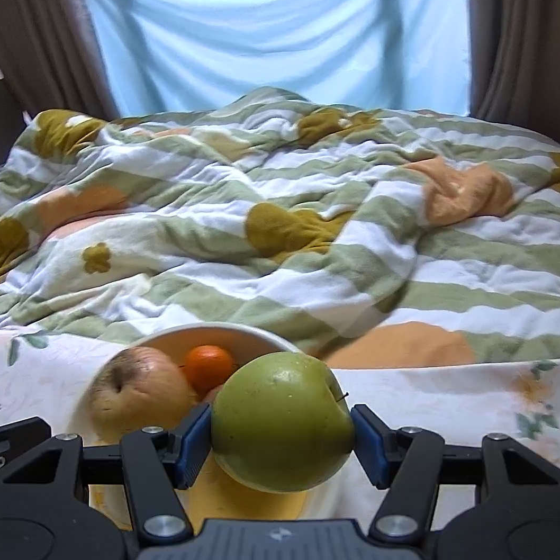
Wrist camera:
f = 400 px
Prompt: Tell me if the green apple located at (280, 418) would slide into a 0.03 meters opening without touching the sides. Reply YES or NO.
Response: NO.

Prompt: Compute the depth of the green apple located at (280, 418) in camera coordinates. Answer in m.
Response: 0.114

